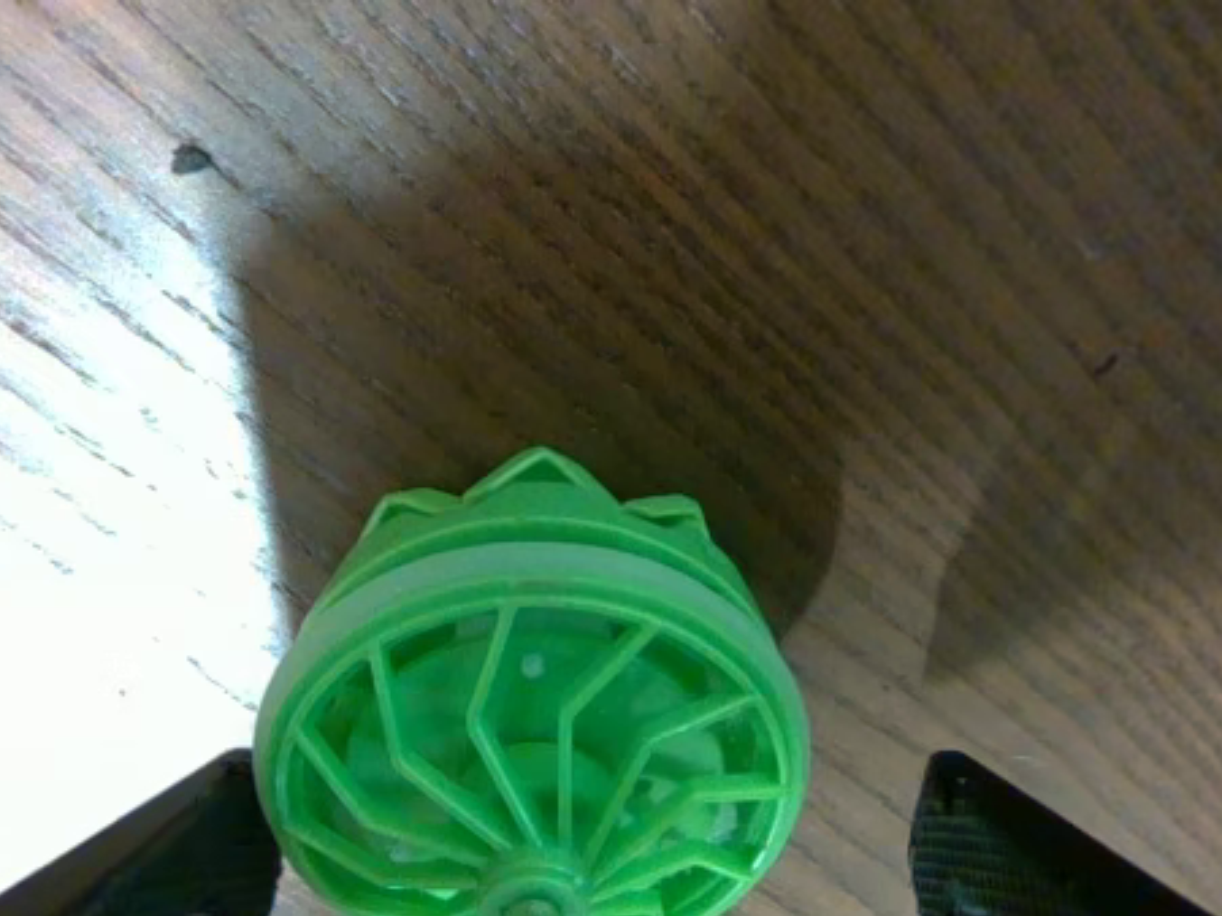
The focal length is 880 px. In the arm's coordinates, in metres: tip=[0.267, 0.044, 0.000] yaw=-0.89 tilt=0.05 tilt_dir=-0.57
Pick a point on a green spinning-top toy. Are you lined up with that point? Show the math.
Green spinning-top toy: at (532, 719)
Where the gripper would land: (571, 801)
Error right in the image ~ -0.004 m
Error up in the image ~ 0.021 m
Image right, in the arm's axes = (cos(yaw), sin(yaw)) = (cos(-0.89), sin(-0.89)) = (0.629, -0.777)
Image up, in the arm's axes = (-sin(yaw), cos(yaw)) = (0.777, 0.629)
Move = error right * image right + error up * image up = -0.004 * (0.629, -0.777) + 0.021 * (0.777, 0.629) = (0.014, 0.016) m
Target = tip + move = (0.267, 0.044) + (0.014, 0.016) = (0.281, 0.060) m
Length of the move = sqrt(0.014**2 + 0.016**2) = 0.021 m
Lined up (within 0.02 m)? 0.021 >= 0.02, so no
